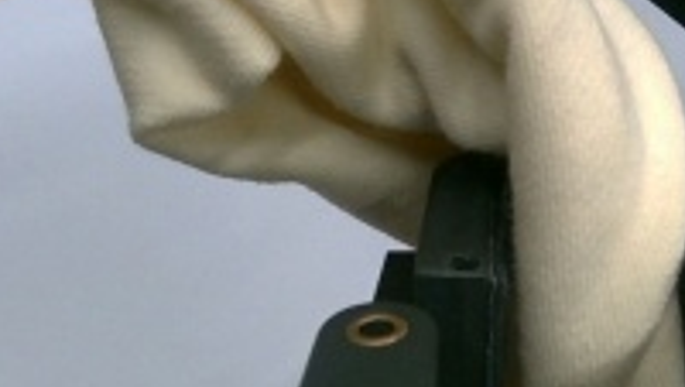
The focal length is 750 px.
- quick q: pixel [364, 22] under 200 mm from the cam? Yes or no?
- Yes.
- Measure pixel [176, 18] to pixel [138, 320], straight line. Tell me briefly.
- ~257 mm
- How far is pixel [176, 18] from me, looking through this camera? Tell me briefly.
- Looks like 88 mm.
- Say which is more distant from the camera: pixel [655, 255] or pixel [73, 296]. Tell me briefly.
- It would be pixel [73, 296].
